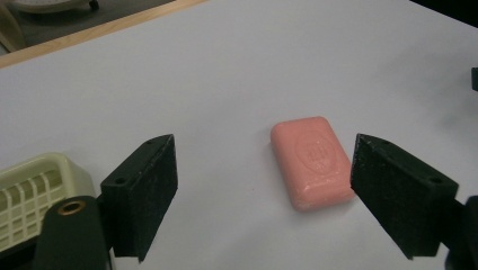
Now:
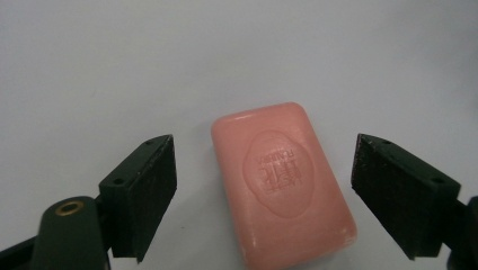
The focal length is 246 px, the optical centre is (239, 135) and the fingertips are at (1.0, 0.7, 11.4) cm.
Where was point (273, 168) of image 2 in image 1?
[312, 150]
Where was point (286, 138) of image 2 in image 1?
[319, 135]
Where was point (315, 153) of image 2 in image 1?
[336, 143]
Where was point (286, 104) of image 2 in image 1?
[317, 117]
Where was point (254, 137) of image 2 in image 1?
[300, 133]
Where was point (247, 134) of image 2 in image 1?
[296, 131]
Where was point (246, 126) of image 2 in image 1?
[295, 127]
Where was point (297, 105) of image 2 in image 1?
[323, 118]
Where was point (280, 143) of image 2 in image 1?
[315, 137]
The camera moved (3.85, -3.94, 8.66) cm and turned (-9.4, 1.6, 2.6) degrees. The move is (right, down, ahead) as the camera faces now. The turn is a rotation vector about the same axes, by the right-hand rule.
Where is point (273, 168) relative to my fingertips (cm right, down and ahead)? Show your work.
In image 1: (312, 150)
Lens distortion: small
With the camera's turn undone = (312, 150) rotated by (9.4, -1.6, -2.6) degrees = (305, 106)
Parallax in y = 106 - 168 = -62 px
Pixels from centre = 106 - 135 = -29 px
Depth = (focal length * move down - pixels from centre * move ahead) / parallax = (246 * (-3.94) - (-29) * 8.66) / (-62) = (-969.24 - (-251.14)) / (-62) = -718.1 / (-62) = 11.6 cm
Right of the camera = (x - centre x) * depth / focal length = (273 - 239) * 11.6 / 246 = 1.6 cm
Down from the camera = (y - centre y) * depth / focal length = (168 - 135) * 11.6 / 246 = 1.6 cm
From the fingertips = (right, down, depth) - fingertips = (1.6, 1.6, 11.6) - (1.0, 0.7, 11.4) = (0.6, 0.9, 0.2) cm
If I closed now, would that point be between the fingertips? yes
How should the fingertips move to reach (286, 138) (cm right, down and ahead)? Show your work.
In image 1: (319, 135)
Lens distortion: small
With the camera's turn undone = (319, 135) rotated by (9.4, -1.6, -2.6) degrees = (312, 91)
Parallax in y = 91 - 138 = -47 px
Pixels from centre = 91 - 135 = -44 px
Depth = (focal length * move down - pixels from centre * move ahead) / parallax = (246 * (-3.94) - (-44) * 8.66) / (-47) = (-969.24 - (-381.04)) / (-47) = -588.2 / (-47) = 12.5 cm
Right of the camera = (x - centre x) * depth / focal length = (286 - 239) * 12.5 / 246 = 2.4 cm
Down from the camera = (y - centre y) * depth / focal length = (138 - 135) * 12.5 / 246 = 0.2 cm
From the fingertips = (right, down, depth) - fingertips = (2.4, 0.2, 12.5) - (1.0, 0.7, 11.4) = (1.4, -0.5, 1.1) cm
If I closed now, would that point be between the fingertips? maybe
